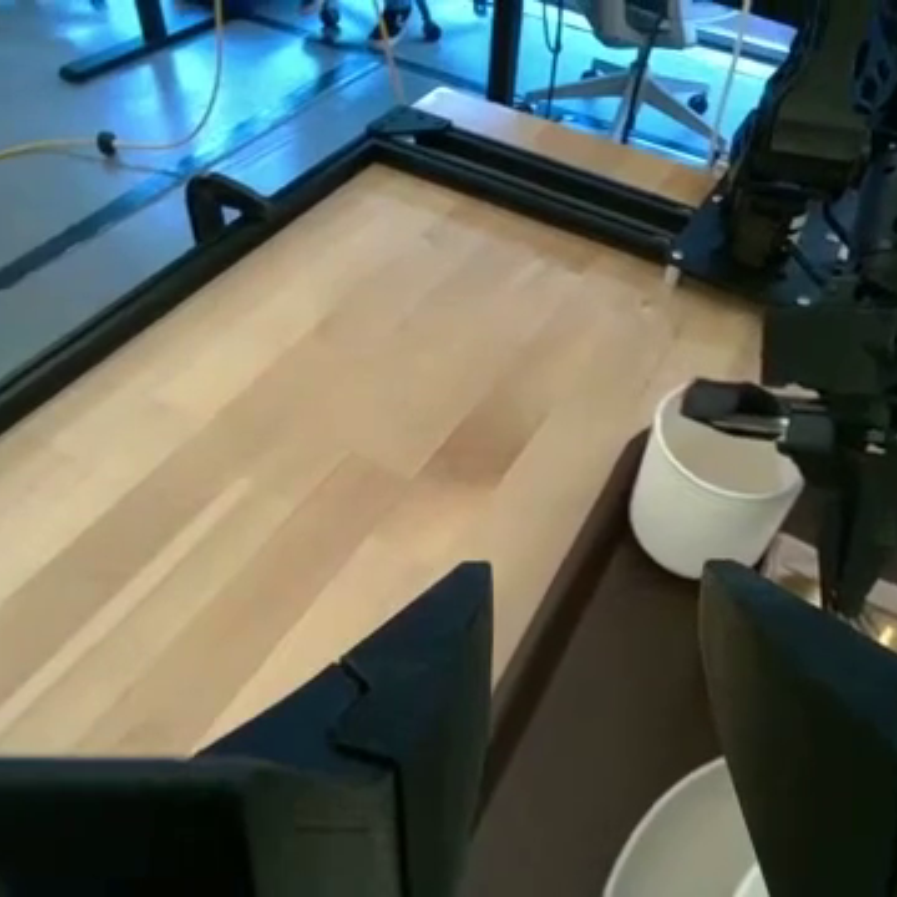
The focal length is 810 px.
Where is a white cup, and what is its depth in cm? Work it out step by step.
Pixel: (728, 507)
Edges: (642, 457), (771, 539)
Apparent size = sqrt((771 - 642)**2 + (539 - 457)**2) = 153 px
True size ~ 8.4 cm
Depth = focal length * true size / apparent size = 810 * 8.4 / 153 = 44.5 cm
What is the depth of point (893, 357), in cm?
30.1
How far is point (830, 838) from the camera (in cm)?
7.0
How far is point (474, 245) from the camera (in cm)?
69.6
